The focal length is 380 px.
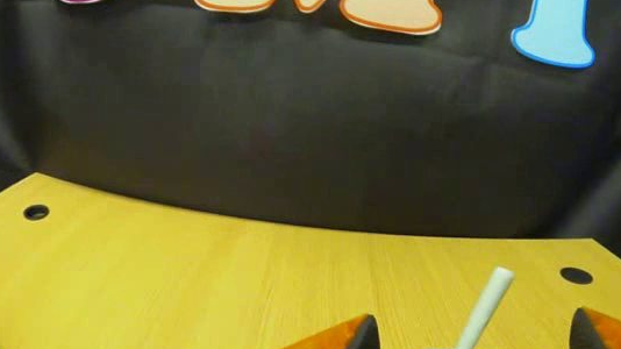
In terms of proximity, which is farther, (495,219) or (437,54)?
(495,219)

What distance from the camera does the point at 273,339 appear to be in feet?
1.057

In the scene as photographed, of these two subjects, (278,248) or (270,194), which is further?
(270,194)

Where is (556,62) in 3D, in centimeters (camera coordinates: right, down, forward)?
(38.2, -21.4, 47.9)

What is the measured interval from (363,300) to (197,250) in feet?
0.721

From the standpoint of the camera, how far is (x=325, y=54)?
0.497m

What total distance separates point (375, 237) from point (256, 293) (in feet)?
0.736

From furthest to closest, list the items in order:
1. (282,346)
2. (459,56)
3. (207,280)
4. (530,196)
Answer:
1. (530,196)
2. (459,56)
3. (207,280)
4. (282,346)

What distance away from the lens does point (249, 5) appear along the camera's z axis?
0.476m

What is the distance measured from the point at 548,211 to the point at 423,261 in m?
0.283

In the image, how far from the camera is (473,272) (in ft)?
1.474

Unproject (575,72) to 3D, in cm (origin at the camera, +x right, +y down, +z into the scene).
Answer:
(42.4, -20.0, 48.0)

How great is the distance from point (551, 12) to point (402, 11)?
10.01 inches

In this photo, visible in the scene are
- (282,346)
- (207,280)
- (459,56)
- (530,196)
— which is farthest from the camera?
(530,196)

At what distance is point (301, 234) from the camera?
21.19 inches

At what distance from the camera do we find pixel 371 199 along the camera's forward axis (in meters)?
0.559

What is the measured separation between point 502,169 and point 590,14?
0.358m

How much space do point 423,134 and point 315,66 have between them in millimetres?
193

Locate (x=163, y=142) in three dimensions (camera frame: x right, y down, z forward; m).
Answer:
(-0.231, -0.049, 0.539)

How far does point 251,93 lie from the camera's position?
0.514 meters

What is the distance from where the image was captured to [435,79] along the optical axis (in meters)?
0.501

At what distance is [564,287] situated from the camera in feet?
1.292
